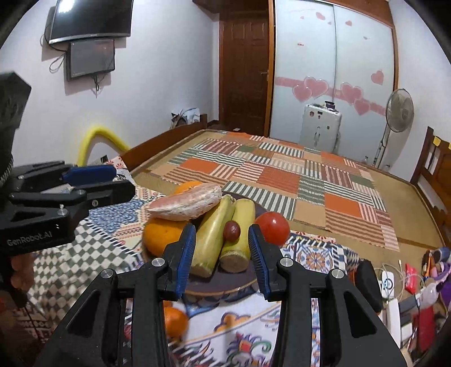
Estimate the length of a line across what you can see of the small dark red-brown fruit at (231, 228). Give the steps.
True size ~ 2.5 cm
Opposite edges: (231, 220), (231, 241)
Apparent size = 241 - 220 = 21 px
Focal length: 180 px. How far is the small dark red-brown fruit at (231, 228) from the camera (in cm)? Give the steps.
Distance = focal length * true size / apparent size = 180 * 2.5 / 21 = 21.4 cm
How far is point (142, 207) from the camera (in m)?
0.32
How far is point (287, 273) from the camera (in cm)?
6.9
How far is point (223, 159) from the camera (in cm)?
90.5
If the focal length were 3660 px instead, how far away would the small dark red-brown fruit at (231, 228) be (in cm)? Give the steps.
Distance = focal length * true size / apparent size = 3660 * 2.5 / 21 = 435.7 cm
